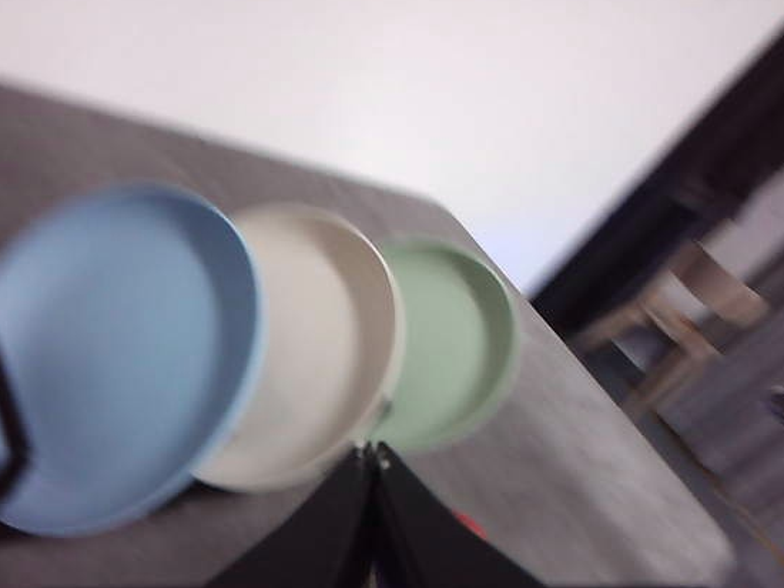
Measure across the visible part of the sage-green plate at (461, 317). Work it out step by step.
Physical span: about 17.9 cm
Edges: (443, 443), (452, 246)
Span in the image = sqrt((452 - 443)^2 + (443 - 246)^2) = 197 px
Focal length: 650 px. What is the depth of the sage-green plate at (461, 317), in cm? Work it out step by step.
Depth = focal length * physical span / span in the image = 650 * 17.9 / 197 = 59.1 cm
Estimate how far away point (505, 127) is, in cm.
116.3
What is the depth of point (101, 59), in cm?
73.0
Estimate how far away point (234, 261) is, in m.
0.36
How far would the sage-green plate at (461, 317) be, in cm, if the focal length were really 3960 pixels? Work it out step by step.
Depth = focal length * physical span / span in the image = 3960 * 17.9 / 197 = 359.8 cm
